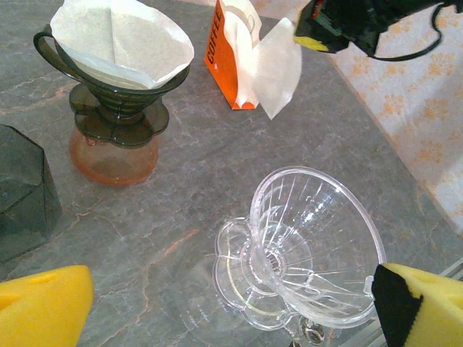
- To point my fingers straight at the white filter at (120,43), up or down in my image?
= up
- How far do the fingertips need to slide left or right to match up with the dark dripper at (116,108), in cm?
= left 10.5
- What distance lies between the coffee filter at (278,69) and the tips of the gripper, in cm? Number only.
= 39.2
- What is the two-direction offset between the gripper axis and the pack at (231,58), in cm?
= left 0.1, up 4.1
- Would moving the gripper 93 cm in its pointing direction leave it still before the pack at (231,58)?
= No
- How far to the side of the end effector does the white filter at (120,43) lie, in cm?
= left 10.2
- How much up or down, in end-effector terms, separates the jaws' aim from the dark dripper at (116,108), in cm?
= up 1.4
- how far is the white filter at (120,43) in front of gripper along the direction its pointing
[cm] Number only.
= 21.1
